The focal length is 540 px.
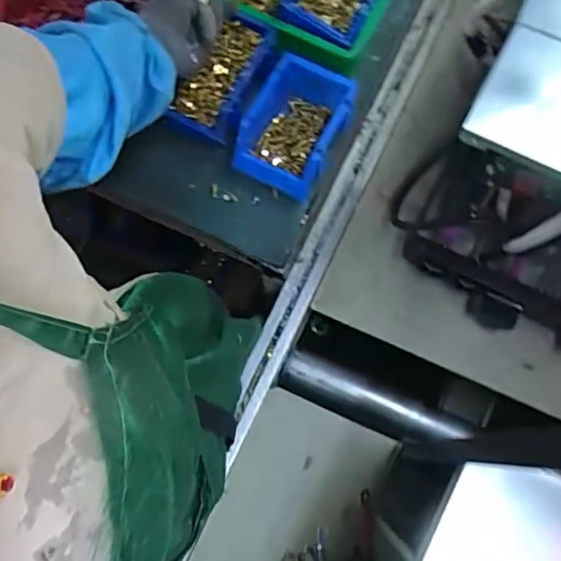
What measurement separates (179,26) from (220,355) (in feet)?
1.17

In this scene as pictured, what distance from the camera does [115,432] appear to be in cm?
24.8

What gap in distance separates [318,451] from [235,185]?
358 millimetres

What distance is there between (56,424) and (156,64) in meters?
0.39

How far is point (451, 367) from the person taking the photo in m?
0.66

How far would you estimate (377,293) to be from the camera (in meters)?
0.69

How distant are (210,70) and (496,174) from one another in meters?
0.38

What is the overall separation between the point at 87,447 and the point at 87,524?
34mm

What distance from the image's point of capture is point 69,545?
226mm

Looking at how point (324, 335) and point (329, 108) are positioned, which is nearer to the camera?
point (329, 108)

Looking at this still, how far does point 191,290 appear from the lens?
22.89 inches

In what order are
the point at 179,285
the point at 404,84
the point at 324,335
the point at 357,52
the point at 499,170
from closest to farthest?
the point at 179,285 → the point at 499,170 → the point at 357,52 → the point at 404,84 → the point at 324,335

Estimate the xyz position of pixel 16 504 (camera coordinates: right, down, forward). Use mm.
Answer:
(-106, 90, 214)

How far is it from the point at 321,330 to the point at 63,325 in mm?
794

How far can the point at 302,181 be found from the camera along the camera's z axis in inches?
27.06

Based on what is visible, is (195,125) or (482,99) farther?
(195,125)

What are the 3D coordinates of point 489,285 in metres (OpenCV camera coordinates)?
(0.236, 0.008, 0.598)

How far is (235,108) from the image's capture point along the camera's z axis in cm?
69.4

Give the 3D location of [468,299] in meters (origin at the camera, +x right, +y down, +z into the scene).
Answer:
(0.241, 0.026, 0.675)

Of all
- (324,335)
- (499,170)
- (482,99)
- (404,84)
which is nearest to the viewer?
(482,99)

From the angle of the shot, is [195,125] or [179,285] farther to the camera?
[195,125]

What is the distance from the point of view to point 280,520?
0.61 m

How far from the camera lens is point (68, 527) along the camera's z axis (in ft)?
0.74
